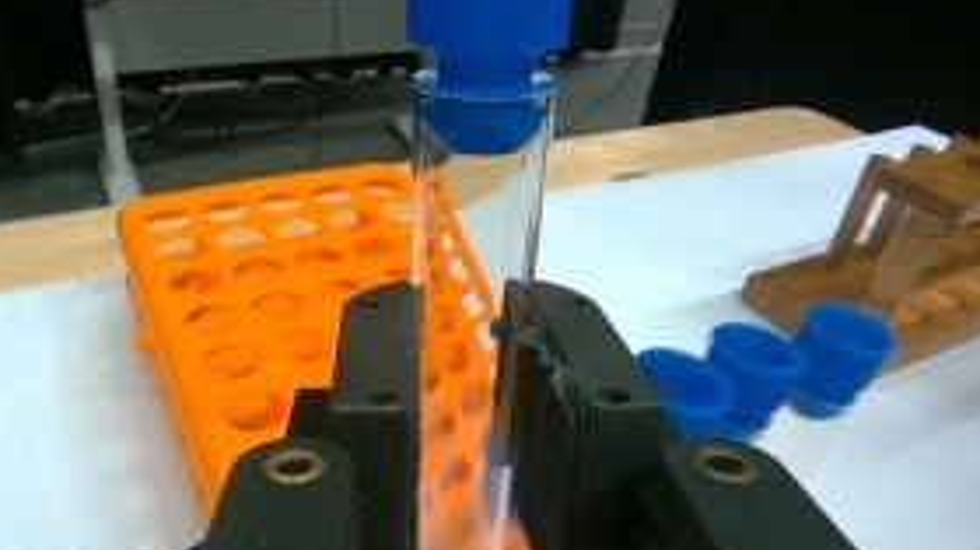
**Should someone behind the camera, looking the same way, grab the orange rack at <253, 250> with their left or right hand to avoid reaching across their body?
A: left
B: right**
A

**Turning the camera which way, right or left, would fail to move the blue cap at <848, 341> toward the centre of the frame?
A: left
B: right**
A

